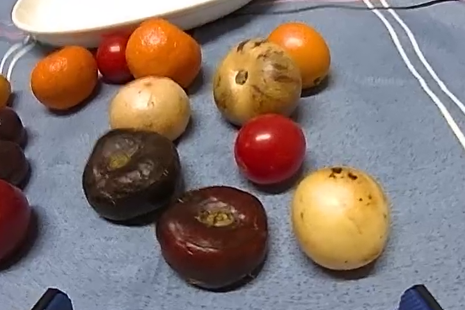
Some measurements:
- If objects were handed over in order from the top of the image to the bottom, which of the tomato near (268, 143) or the orange near (158, 48) would be handed over last?
= the tomato
- To tow the orange near (158, 48) closer to the centre of the photo, which side of it should the rope be tied to, left or right?
= right
- Taking x as the pixel column, increasing rightward, which object would argmin over x return: the orange near (158, 48) or the tomato near (268, 143)?
= the orange
